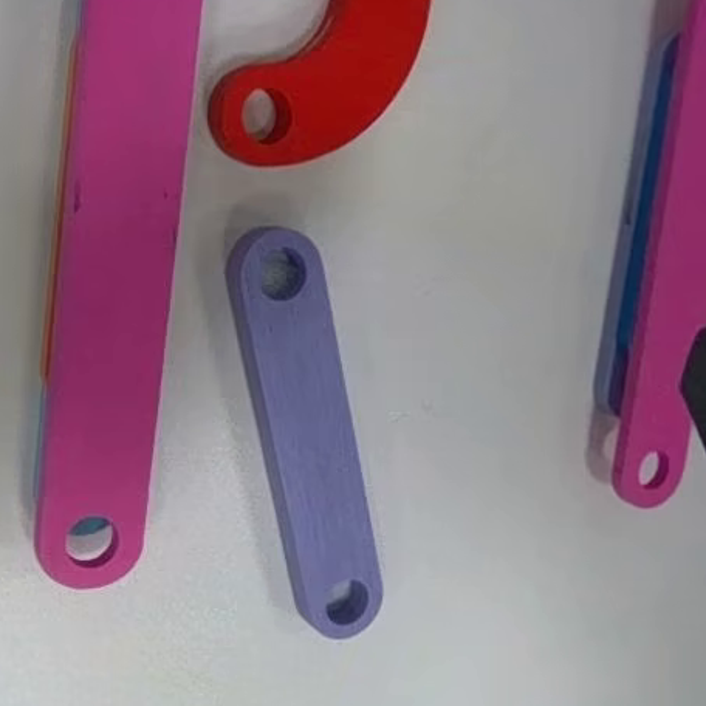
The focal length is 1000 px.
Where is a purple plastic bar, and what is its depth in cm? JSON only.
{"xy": [281, 304], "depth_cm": 18.9}
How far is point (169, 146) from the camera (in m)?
0.17
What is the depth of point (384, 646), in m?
0.23
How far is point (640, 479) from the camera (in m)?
0.24
